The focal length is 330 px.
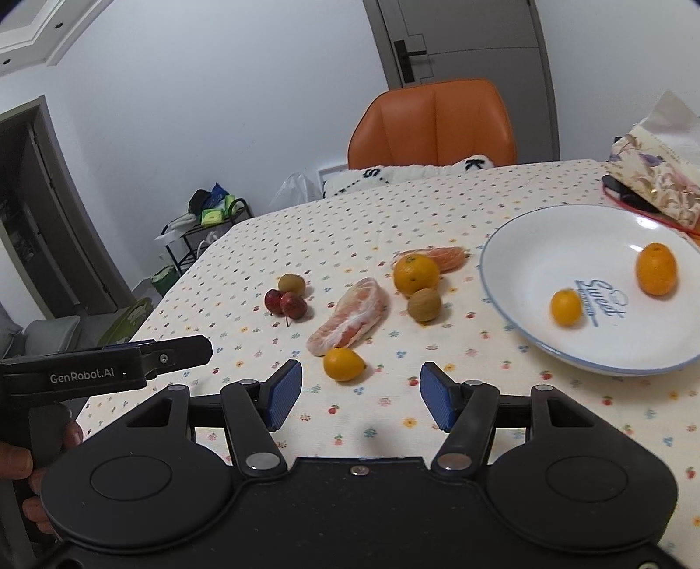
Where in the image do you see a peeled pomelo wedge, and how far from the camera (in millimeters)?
(352, 315), 257 millimeters

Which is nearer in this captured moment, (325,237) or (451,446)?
(451,446)

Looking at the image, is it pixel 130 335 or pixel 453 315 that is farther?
pixel 130 335

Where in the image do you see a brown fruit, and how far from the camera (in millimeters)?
[425,304], 245 millimeters

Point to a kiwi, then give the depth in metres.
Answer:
[292,283], 0.325 metres

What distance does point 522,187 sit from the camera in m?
0.41

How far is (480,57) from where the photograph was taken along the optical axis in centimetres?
127.0

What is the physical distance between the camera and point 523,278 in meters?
0.25

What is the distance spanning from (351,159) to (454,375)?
0.80 metres

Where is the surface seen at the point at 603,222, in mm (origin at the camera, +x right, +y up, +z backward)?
(233, 64, -244)

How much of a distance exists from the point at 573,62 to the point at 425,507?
1.69 metres

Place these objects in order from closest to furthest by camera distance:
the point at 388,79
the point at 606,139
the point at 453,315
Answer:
1. the point at 453,315
2. the point at 606,139
3. the point at 388,79

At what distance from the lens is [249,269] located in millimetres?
424

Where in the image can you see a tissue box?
(656, 179)

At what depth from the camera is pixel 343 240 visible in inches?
16.42

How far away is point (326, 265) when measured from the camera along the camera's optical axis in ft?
1.22

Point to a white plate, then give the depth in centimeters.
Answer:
(516, 244), 25.9 centimeters

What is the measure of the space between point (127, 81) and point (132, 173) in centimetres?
70.1

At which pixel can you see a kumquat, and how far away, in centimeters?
(344,363), 22.0 centimeters

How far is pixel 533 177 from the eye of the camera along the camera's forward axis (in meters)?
0.43

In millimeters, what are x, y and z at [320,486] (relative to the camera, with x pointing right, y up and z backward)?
(-7, -35, -50)

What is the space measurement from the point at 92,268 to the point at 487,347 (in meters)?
3.12

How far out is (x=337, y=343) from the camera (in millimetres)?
247
